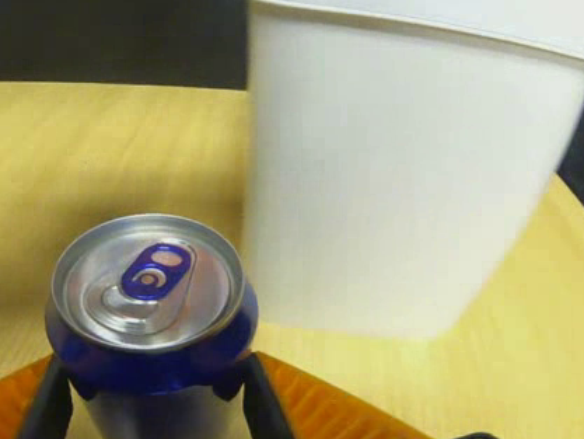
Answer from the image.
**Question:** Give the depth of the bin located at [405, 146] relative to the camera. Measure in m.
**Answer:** 0.206 m

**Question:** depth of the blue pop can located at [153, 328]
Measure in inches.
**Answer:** 4.1 in

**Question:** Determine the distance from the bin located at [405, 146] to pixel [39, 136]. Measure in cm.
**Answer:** 43.5 cm

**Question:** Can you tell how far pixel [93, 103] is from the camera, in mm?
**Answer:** 542 mm

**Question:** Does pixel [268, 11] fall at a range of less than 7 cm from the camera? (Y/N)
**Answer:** N

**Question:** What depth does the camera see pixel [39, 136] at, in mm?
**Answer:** 460 mm

